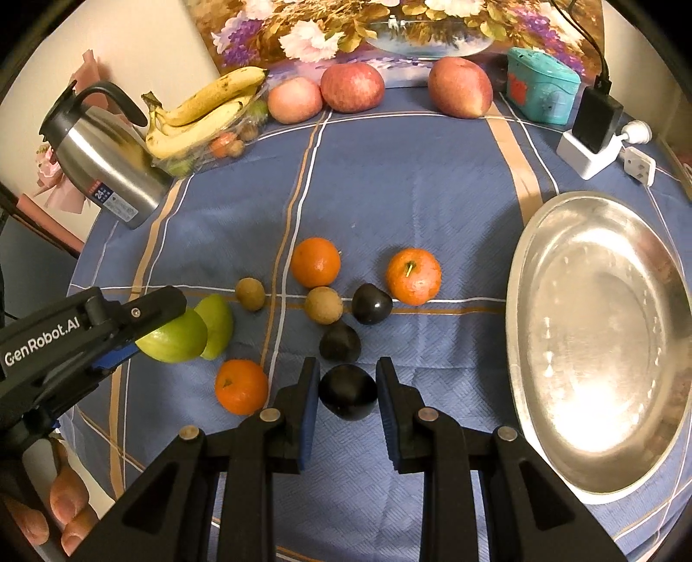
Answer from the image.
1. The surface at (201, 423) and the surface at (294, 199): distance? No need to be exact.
22 centimetres.
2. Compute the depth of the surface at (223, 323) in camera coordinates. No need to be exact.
19 centimetres.
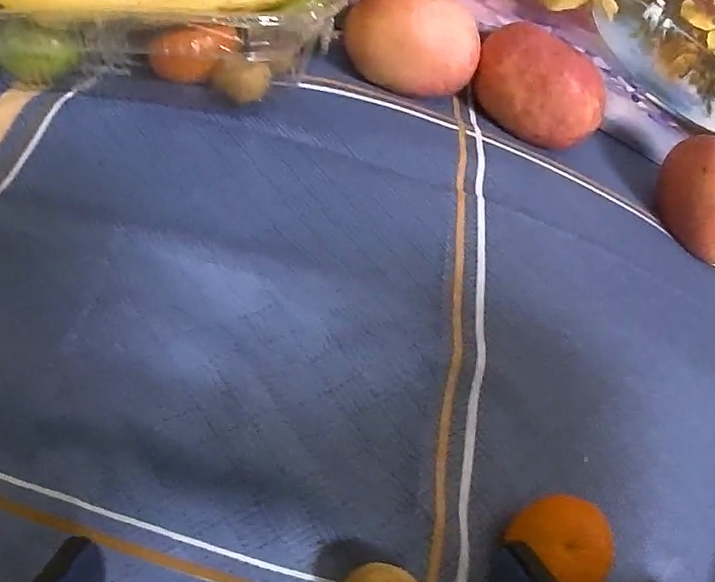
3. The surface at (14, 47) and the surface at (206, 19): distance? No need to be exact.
10 centimetres.
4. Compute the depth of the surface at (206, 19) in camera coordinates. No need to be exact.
18 centimetres.
